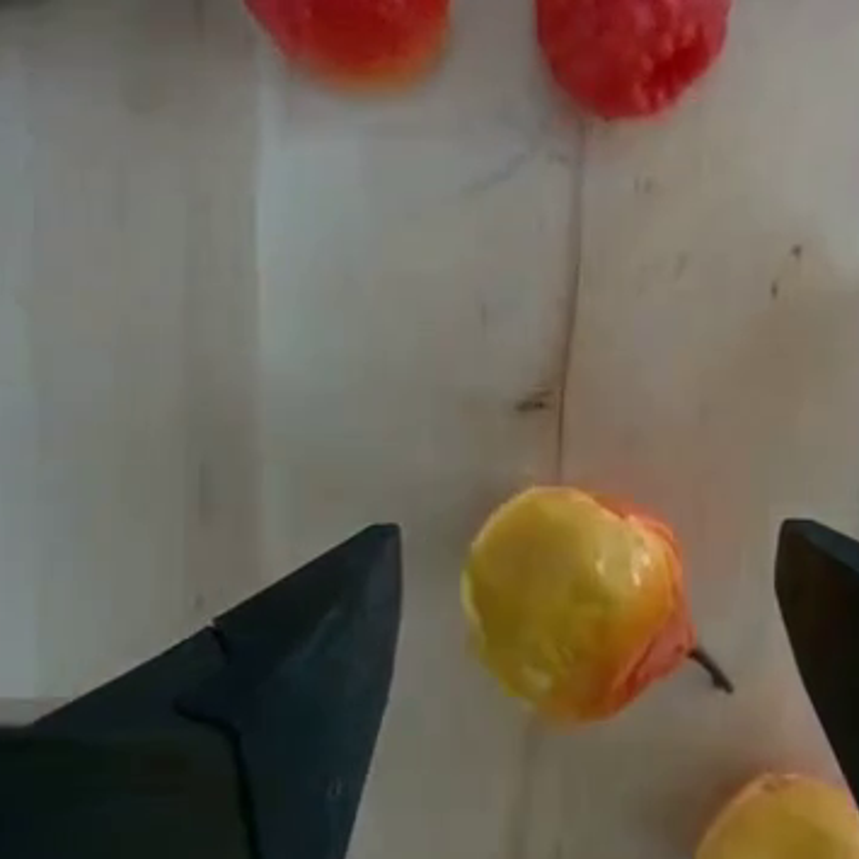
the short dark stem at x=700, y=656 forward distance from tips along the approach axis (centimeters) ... 0.9
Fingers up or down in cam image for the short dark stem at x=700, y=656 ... down
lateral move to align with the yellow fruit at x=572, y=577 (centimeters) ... left: 0.6
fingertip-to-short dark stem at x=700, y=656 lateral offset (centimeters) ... right: 1.6
